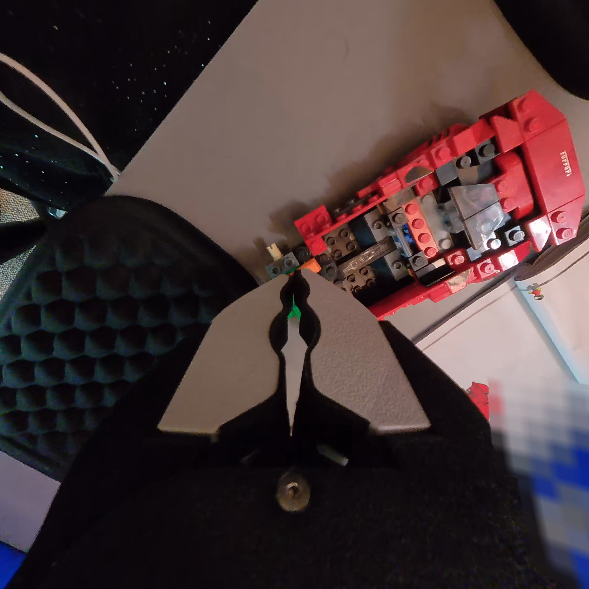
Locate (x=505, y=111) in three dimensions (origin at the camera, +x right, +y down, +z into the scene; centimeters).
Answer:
(8.5, -7.4, 11.4)

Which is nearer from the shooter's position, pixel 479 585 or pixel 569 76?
pixel 479 585

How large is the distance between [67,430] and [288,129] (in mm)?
209

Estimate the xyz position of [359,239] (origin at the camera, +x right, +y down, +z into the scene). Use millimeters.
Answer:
(35, -30, 152)

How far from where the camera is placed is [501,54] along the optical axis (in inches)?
5.15

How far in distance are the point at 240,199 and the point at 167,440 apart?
12.0cm

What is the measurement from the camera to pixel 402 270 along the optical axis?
153 millimetres

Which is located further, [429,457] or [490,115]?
[490,115]

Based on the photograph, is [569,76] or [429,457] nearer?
[429,457]

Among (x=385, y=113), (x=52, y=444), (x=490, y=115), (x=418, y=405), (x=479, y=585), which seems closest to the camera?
(x=479, y=585)

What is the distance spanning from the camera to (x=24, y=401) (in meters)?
0.160

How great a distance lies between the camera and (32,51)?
0.400ft

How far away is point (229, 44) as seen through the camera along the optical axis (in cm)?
13.0

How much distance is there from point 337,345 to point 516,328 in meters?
0.147

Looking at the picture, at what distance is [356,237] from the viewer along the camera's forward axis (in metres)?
0.151

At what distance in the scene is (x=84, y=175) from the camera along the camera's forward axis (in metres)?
0.165

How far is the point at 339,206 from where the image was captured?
0.150 m

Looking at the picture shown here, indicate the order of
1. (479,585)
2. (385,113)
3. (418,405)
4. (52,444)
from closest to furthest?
(479,585)
(418,405)
(385,113)
(52,444)

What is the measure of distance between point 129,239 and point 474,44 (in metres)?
0.185

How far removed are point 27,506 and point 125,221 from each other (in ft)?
0.772

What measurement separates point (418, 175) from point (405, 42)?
2.54 inches

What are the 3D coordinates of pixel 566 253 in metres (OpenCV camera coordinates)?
(0.141, -0.021, 0.146)

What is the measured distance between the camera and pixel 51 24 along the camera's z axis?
0.388 feet
